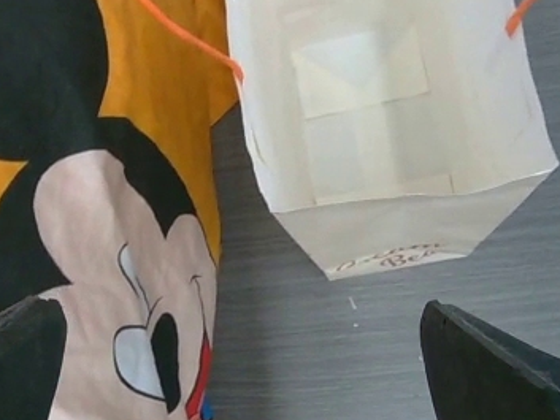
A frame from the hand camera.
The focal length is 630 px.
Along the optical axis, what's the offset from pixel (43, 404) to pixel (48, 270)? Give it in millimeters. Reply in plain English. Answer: About 186 millimeters.
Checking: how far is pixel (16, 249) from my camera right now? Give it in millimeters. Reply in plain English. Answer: Pixel (16, 249) sits about 303 millimeters away.
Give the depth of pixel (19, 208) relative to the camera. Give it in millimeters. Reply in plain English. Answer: It's roughly 310 millimeters from the lens.
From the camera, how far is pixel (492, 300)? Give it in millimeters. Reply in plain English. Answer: It's roughly 488 millimeters from the lens.
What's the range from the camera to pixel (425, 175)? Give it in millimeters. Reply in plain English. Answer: Pixel (425, 175) sits about 518 millimeters away.
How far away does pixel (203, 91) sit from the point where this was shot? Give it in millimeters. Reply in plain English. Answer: Close to 513 millimeters.
